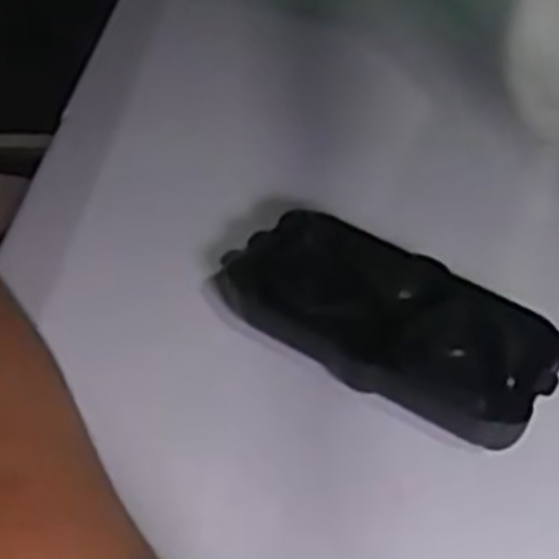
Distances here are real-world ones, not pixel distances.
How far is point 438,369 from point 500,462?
0.038m

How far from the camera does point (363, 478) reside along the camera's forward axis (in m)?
0.303

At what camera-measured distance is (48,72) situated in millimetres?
975

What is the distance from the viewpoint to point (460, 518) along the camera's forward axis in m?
0.296

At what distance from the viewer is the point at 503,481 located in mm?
305

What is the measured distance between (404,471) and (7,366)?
127 mm

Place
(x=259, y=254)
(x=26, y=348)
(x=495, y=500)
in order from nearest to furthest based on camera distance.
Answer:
(x=26, y=348), (x=495, y=500), (x=259, y=254)

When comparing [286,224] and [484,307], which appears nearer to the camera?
[484,307]

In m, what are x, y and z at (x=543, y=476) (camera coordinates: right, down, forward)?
(0.085, 0.063, 0.307)

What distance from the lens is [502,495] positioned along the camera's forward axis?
0.302 metres

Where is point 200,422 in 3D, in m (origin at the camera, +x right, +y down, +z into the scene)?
(-0.025, 0.045, 0.314)

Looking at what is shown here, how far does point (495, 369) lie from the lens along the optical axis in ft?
0.994

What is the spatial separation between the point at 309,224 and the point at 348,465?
0.295 feet

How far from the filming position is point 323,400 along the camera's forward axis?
323mm

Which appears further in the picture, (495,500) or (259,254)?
(259,254)

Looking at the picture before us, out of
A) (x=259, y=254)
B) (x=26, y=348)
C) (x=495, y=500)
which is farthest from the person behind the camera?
(x=259, y=254)

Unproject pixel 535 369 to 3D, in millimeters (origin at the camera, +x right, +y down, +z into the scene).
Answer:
(82, 29, 304)

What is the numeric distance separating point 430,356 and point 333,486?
0.164 ft

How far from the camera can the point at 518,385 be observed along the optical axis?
0.994 ft

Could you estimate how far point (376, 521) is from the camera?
0.293 metres

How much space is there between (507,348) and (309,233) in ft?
0.270

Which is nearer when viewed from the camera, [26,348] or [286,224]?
[26,348]
